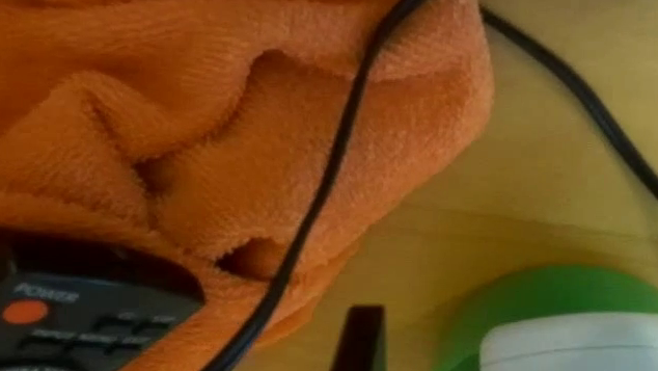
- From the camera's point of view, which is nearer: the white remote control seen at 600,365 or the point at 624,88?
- The white remote control seen at 600,365.
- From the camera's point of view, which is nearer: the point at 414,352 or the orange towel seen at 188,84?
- The orange towel seen at 188,84.
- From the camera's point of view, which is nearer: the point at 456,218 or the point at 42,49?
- The point at 42,49.
